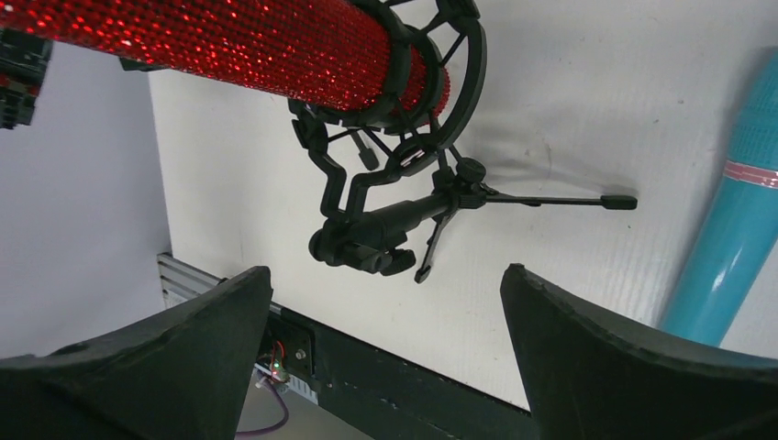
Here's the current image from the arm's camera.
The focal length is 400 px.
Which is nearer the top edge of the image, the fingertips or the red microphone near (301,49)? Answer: the red microphone near (301,49)
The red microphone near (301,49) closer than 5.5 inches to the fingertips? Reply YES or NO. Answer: YES
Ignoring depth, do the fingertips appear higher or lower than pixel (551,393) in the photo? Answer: higher
